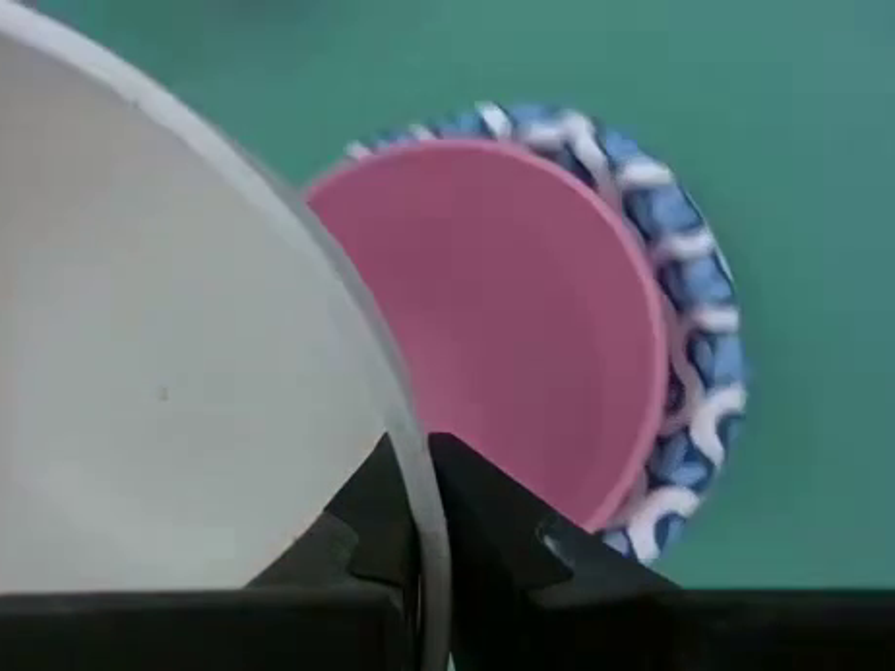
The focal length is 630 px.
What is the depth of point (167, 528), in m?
0.133
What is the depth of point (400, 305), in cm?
26.8
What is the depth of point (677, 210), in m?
0.218
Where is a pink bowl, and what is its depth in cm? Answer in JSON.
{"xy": [494, 253], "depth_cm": 24.6}
